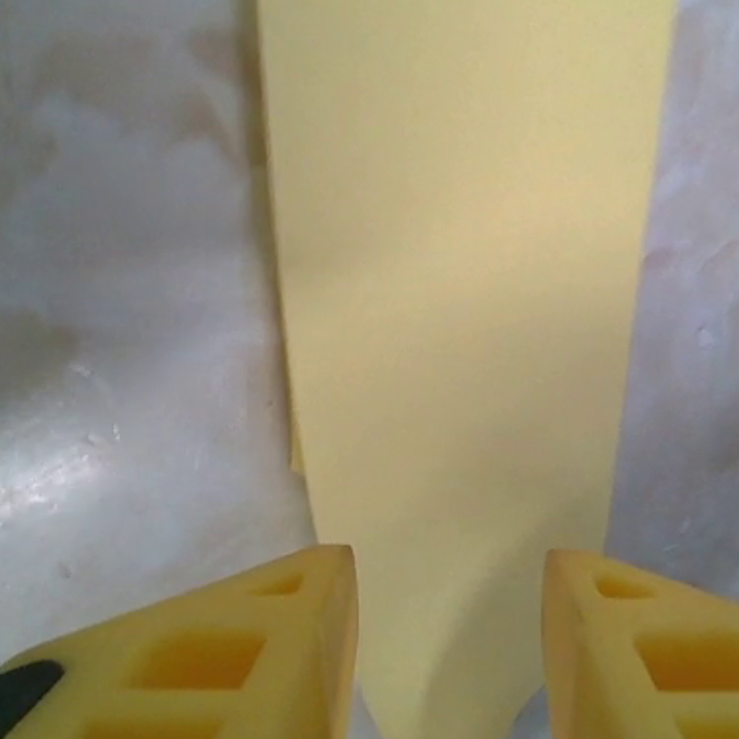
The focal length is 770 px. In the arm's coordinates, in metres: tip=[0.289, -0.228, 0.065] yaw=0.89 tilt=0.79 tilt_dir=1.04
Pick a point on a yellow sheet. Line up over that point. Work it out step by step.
Yellow sheet: pixel (457, 218)
Where the gripper would land: (229, 431)
Offset right in the image ≈ 0.050 m
Offset up in the image ≈ 0.029 m
Image right, in the arm's axes = (cos(yaw), sin(yaw)) = (cos(0.89), sin(0.89)) = (0.629, 0.777)
Image up, in the arm's axes = (-sin(yaw), cos(yaw)) = (-0.777, 0.629)
Move = offset right · image right + offset up · image up = 0.050 · (0.629, 0.777) + 0.029 · (-0.777, 0.629) = (0.009, 0.057) m
New position = tip + move = (0.289, -0.228) + (0.009, 0.057) = (0.298, -0.171) m
Distance to move = √(0.009² + 0.057²) = 0.058 m
Lined up to begin with (within 0.02 m)? 0.058 ≥ 0.02, so no
